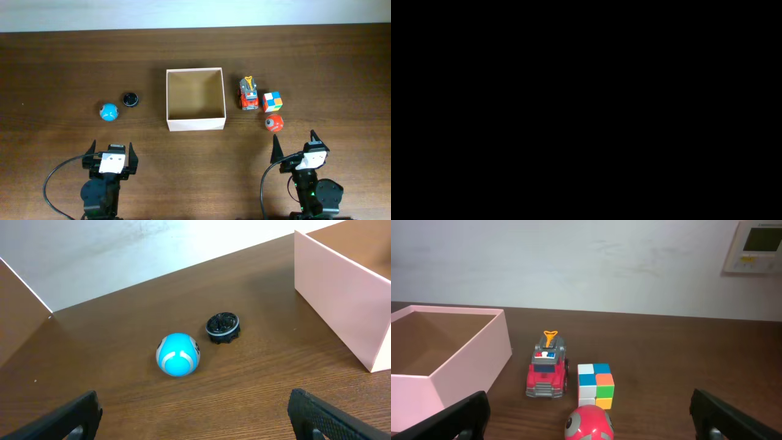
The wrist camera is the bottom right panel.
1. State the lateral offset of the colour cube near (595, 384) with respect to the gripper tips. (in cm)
right: 1.5 cm
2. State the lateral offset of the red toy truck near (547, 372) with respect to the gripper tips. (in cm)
left: 5.8 cm
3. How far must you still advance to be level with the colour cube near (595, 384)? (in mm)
roughly 149 mm
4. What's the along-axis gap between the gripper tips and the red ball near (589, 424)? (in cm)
roughly 8.3 cm
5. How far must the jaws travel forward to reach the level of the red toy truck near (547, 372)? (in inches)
roughly 7.0 in
